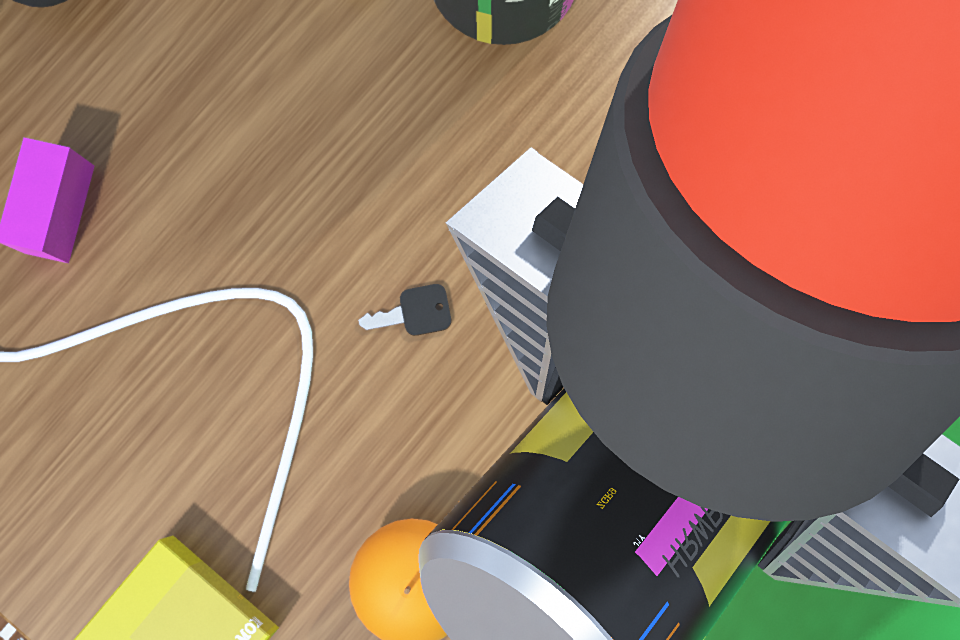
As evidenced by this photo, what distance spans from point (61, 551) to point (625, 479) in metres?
0.426

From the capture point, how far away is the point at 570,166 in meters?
0.623

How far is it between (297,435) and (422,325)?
8.6 cm

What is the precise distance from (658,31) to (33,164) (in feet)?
1.492

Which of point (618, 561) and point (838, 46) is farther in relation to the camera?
point (618, 561)

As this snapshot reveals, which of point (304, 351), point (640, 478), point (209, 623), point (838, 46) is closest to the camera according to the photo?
point (838, 46)

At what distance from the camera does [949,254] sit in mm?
164

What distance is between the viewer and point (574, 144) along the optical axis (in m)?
0.625

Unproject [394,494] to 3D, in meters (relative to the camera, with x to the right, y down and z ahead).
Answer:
(-0.044, 0.090, 0.605)

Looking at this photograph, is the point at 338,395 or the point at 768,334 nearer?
the point at 768,334

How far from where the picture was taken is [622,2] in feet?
2.078

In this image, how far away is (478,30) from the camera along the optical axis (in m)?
0.610

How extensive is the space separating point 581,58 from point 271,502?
285 mm

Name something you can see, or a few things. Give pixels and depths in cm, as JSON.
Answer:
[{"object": "key", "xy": [415, 312], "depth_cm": 61.1}]

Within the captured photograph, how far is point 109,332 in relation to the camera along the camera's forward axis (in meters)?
0.613

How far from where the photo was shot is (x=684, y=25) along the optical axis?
177mm

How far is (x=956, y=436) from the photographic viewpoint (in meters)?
0.899

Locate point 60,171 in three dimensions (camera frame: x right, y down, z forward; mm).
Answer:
(-209, -74, 585)
